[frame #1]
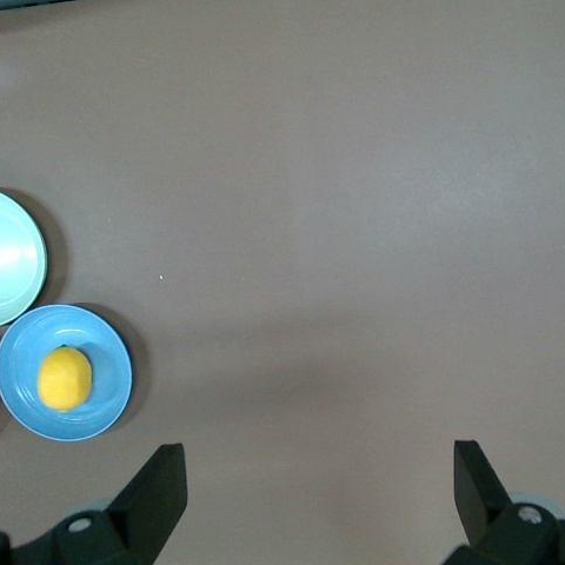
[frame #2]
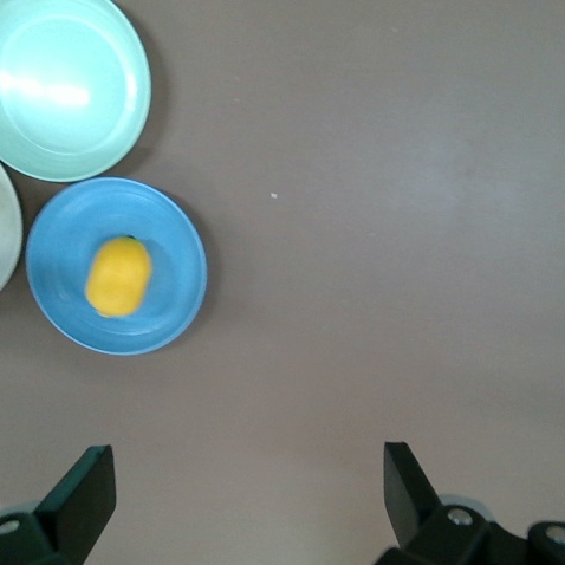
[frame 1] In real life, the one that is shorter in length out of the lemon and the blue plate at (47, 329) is the lemon.
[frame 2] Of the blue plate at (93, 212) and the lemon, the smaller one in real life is the lemon.
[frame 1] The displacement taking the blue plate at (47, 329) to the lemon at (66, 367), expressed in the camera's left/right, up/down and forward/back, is 55 mm to the right, 47 mm down and 44 mm back.
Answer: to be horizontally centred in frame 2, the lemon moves right.
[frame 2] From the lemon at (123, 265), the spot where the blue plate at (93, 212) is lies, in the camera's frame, 46 mm to the left, 60 mm up and 38 mm forward.
